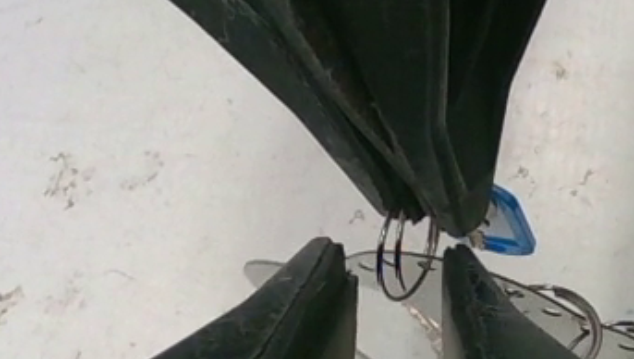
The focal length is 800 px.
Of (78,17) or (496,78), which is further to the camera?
(78,17)

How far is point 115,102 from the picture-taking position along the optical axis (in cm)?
46.3

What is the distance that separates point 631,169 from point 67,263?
0.912 ft

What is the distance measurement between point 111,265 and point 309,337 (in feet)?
1.074

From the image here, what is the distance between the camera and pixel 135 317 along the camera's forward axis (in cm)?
39.0

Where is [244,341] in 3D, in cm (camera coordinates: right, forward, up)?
(-0.8, 9.6, -1.9)

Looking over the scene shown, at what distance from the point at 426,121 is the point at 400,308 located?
24.1 centimetres

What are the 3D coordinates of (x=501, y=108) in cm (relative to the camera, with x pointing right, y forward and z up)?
(3.3, 14.0, 1.3)

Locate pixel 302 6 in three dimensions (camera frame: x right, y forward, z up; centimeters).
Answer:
(-0.1, 9.5, 2.0)

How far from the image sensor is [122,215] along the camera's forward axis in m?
0.423

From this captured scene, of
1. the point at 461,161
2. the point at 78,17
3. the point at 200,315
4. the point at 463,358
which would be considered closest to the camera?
the point at 463,358

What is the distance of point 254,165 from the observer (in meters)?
0.408

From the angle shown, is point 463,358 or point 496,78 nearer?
point 463,358

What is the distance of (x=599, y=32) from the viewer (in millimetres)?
375

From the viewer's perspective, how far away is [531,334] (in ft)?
0.309

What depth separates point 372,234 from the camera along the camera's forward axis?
367mm

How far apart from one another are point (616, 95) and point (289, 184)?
0.530 ft

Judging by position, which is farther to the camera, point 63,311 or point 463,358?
point 63,311

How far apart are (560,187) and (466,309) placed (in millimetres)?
258

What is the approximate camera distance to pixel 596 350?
0.998 ft

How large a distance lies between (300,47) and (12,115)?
16.50 inches

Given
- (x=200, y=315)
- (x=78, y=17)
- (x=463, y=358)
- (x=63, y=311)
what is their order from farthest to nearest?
(x=78, y=17) > (x=63, y=311) > (x=200, y=315) > (x=463, y=358)

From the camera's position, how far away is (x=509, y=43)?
0.437 ft
